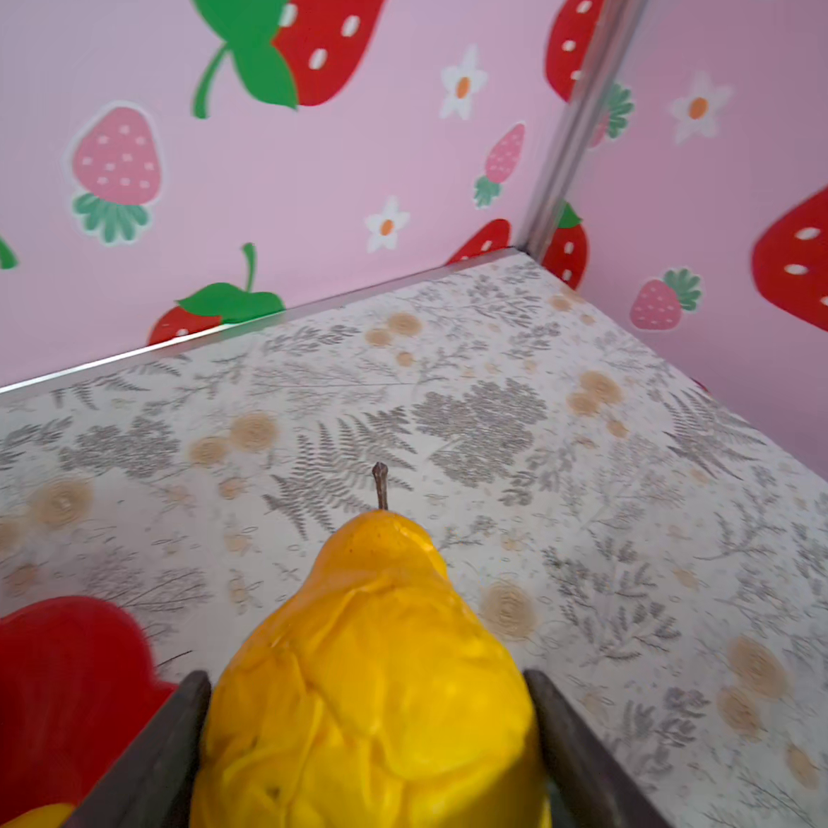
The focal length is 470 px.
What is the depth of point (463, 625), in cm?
8.1
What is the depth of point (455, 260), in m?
0.651
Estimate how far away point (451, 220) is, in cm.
59.7
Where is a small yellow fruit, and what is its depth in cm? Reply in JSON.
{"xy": [371, 723], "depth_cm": 6.7}
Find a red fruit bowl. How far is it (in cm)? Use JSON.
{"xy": [51, 667], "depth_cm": 23.6}
